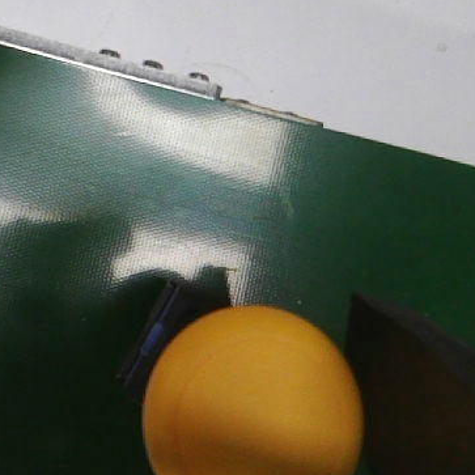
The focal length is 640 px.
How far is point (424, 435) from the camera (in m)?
0.092
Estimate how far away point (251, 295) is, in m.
0.187
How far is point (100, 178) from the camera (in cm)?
18.5
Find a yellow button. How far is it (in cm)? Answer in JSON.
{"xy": [253, 408], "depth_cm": 10.3}
